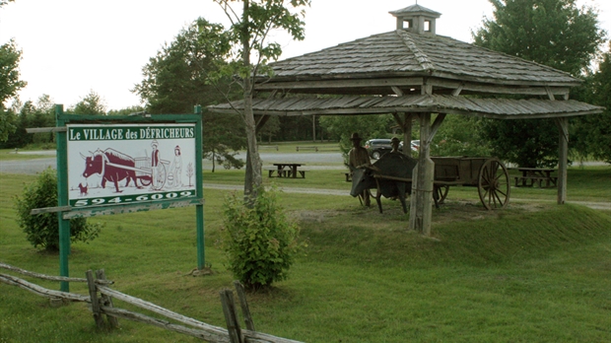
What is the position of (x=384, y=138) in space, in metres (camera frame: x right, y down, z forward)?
(6.10, -2.54, 49.19)

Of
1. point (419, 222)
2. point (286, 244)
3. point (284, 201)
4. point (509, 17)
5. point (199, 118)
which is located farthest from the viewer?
point (509, 17)

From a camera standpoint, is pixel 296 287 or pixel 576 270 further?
pixel 576 270

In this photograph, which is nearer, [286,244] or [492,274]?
[286,244]

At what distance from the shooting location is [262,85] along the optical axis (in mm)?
14188

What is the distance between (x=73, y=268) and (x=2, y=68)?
22.3ft

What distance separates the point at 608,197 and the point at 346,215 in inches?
442

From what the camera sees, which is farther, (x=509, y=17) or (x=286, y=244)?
(x=509, y=17)

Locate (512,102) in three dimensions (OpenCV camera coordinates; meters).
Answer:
(4.61, -1.52, 14.20)

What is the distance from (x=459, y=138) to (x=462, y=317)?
1865 cm

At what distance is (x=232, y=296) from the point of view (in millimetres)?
5734

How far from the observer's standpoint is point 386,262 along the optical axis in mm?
11062

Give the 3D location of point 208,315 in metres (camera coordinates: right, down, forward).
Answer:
(-1.19, 1.78, 7.87)

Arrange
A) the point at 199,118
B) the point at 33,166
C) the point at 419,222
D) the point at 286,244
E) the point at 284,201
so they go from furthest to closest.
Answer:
1. the point at 33,166
2. the point at 284,201
3. the point at 419,222
4. the point at 199,118
5. the point at 286,244

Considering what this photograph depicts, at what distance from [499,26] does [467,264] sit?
22.1 metres

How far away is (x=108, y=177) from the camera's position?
8.68 meters

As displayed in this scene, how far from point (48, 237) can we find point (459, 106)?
7.84 m

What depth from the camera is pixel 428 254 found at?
11281 millimetres

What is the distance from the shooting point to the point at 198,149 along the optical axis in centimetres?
998

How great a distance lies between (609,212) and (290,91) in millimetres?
9558

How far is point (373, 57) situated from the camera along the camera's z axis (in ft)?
44.9

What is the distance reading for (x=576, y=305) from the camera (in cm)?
852

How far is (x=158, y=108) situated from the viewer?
3228 cm
